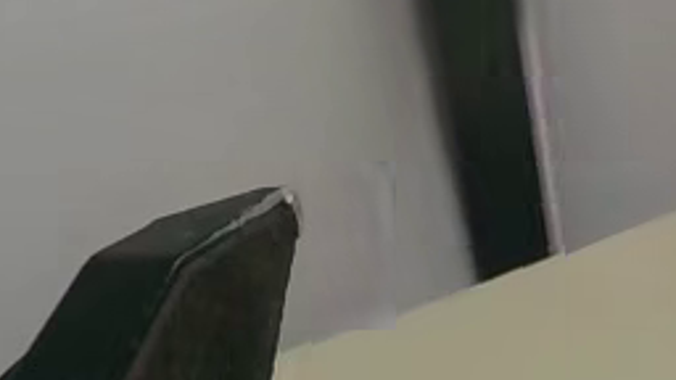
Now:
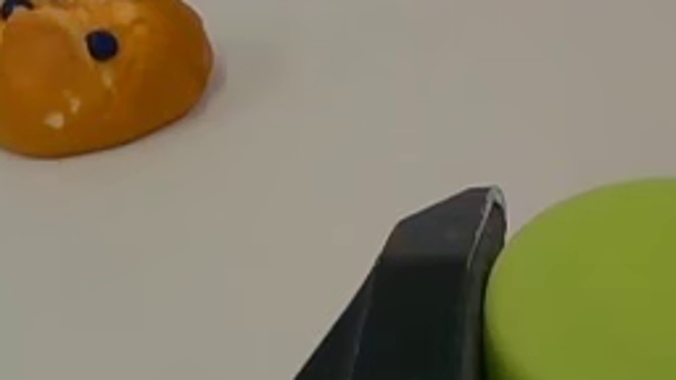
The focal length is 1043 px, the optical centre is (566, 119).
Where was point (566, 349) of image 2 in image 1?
out of view
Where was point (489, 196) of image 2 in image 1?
on the gripper
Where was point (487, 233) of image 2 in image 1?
on the gripper
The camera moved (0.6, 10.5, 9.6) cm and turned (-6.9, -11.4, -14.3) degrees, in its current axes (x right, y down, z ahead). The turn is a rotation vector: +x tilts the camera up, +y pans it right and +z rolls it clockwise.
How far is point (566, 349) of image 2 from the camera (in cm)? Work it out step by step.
Same point in image 1: out of view, so can't triangulate
Estimated depth ≈ 7.2 cm
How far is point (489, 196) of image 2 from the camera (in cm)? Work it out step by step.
Same point in image 1: it moves with the camera, so can't triangulate
Estimated depth ≈ 9.1 cm
